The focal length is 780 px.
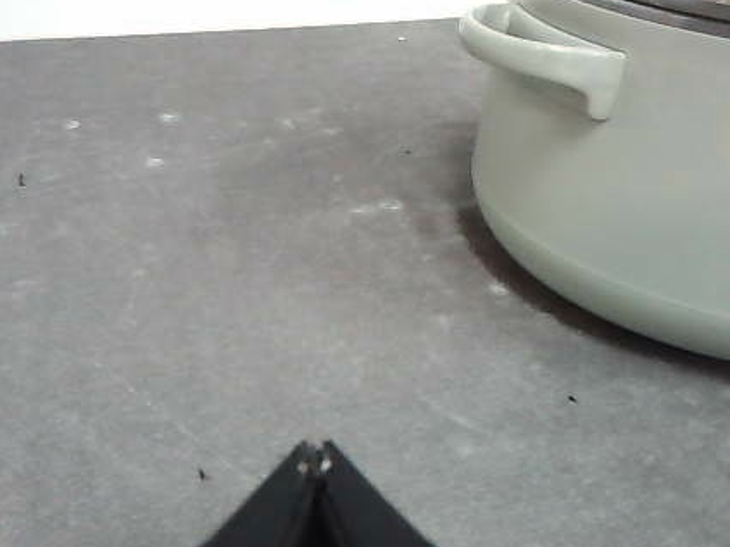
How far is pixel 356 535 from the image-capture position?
3.73 inches

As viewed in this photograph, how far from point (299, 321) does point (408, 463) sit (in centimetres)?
9.3

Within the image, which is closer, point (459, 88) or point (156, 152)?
point (156, 152)

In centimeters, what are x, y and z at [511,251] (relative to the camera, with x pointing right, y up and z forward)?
(6.7, 1.0, 36.3)

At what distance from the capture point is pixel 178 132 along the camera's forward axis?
51.3 centimetres

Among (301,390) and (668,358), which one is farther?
(668,358)

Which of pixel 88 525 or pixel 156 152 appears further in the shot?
pixel 156 152

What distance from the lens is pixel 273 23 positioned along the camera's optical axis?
0.732m

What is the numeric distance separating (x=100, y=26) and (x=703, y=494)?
1.993 feet

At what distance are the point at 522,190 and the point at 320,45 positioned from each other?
15.43 inches

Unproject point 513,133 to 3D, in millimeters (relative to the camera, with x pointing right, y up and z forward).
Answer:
(63, 59, 341)

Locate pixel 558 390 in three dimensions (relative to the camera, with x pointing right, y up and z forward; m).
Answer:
(0.077, -0.047, 0.315)

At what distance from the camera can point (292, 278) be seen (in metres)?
0.373

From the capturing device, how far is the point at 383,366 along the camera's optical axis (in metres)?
0.321

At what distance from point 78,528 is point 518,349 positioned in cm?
18.9

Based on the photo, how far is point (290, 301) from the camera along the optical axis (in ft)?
1.172

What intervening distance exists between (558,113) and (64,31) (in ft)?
1.683

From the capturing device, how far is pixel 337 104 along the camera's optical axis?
57.0 centimetres

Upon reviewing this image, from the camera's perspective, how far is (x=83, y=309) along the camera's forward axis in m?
0.341

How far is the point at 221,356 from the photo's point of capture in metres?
0.320

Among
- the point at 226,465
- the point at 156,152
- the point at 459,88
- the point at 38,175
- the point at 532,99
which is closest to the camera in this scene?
the point at 226,465

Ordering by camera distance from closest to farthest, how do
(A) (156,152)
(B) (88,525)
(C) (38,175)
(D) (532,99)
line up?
1. (B) (88,525)
2. (D) (532,99)
3. (C) (38,175)
4. (A) (156,152)

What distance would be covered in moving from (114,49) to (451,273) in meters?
0.408
